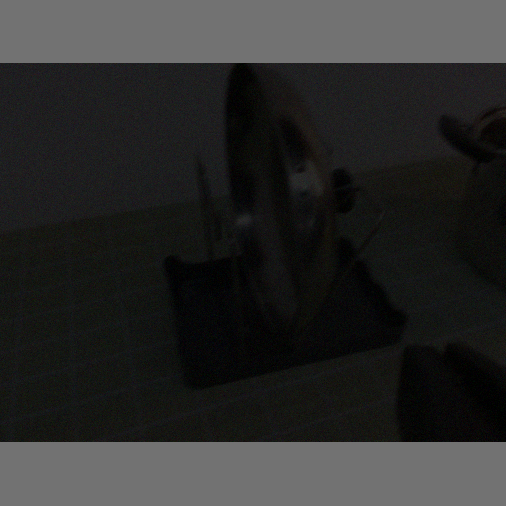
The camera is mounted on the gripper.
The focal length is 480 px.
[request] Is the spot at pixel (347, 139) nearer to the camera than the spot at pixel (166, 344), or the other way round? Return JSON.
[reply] {"value": "spot at pixel (166, 344)"}
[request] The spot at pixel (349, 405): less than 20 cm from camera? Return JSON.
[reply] {"value": false}
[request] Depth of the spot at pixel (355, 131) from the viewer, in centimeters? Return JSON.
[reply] {"value_cm": 62.3}
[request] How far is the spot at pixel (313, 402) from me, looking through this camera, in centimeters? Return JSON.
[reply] {"value_cm": 37.5}
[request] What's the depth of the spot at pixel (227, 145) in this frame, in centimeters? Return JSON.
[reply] {"value_cm": 43.9}
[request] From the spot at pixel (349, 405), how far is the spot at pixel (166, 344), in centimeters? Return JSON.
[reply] {"value_cm": 16.5}
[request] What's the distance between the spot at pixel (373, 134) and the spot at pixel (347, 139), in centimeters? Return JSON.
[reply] {"value_cm": 3.6}
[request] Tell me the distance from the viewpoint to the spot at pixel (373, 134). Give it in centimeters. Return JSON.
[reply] {"value_cm": 63.2}
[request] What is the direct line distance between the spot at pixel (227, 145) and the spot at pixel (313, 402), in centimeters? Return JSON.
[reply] {"value_cm": 23.7}
